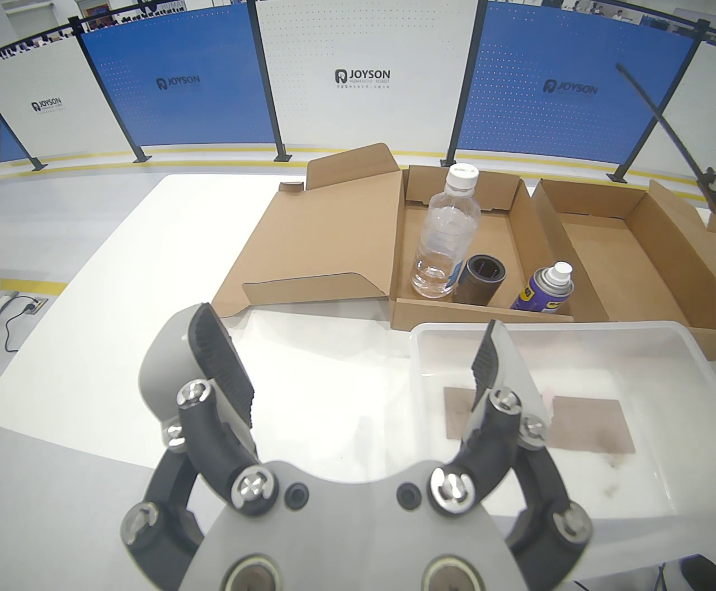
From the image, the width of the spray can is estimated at 4 centimetres.
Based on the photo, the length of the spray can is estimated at 6 centimetres.
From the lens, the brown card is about 29 centimetres away.
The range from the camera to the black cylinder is 33 centimetres.
